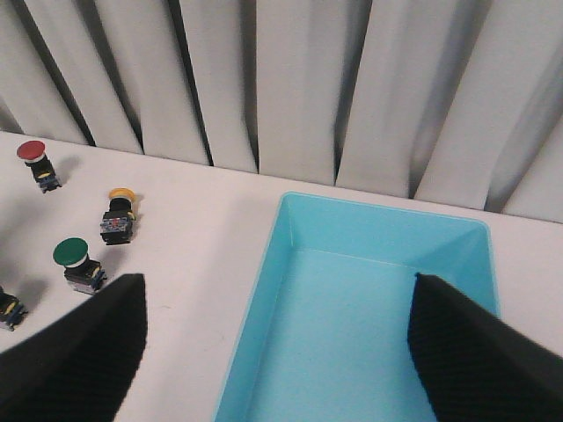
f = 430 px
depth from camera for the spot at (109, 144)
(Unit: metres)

0.740

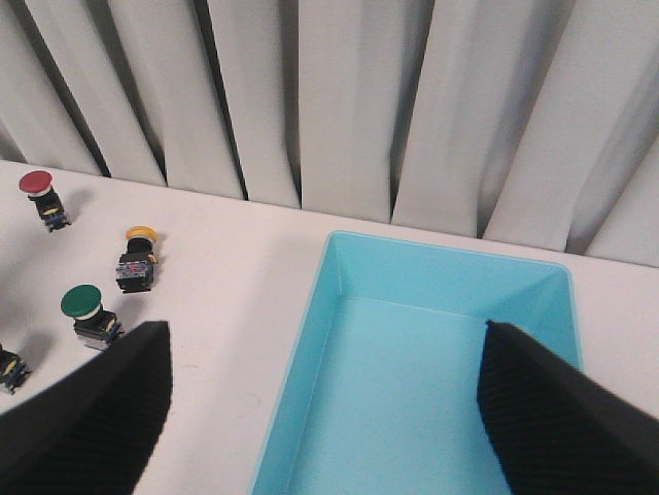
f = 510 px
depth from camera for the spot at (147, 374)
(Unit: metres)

0.103

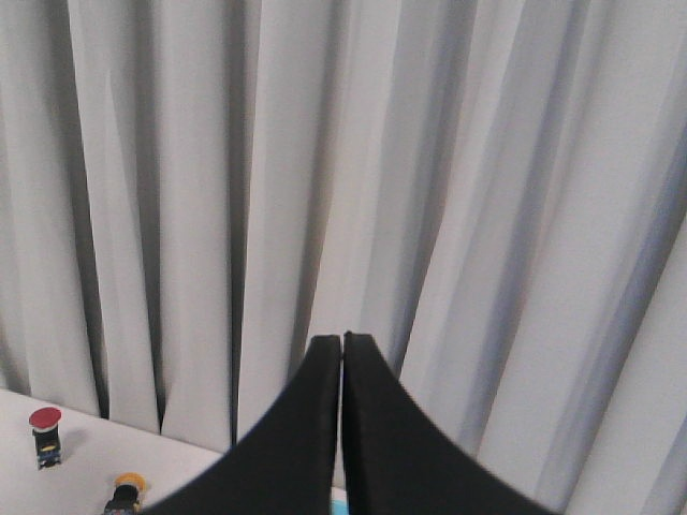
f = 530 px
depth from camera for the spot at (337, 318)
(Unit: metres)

0.632

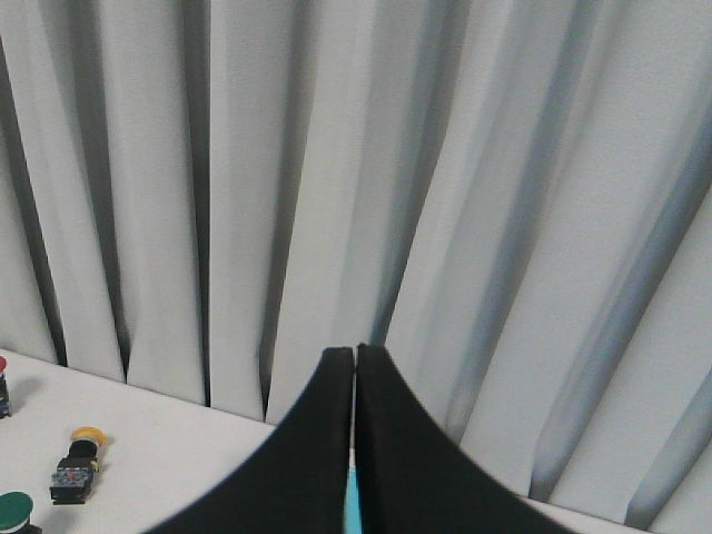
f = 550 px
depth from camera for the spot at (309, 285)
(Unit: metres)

0.583

